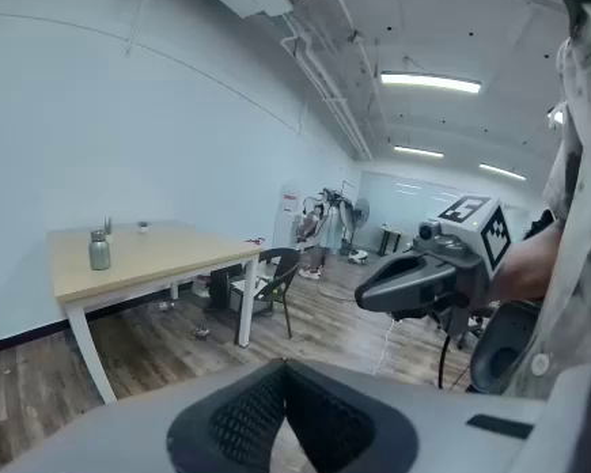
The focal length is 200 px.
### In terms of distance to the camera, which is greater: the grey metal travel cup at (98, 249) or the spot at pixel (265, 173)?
spot at pixel (265, 173)

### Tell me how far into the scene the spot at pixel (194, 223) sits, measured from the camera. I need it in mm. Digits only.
1988

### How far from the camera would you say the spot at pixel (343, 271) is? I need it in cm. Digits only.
364.4

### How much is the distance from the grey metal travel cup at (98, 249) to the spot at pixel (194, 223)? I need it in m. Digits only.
1.491

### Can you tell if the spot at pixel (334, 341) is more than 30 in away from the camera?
yes

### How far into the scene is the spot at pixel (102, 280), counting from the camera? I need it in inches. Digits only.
19.7

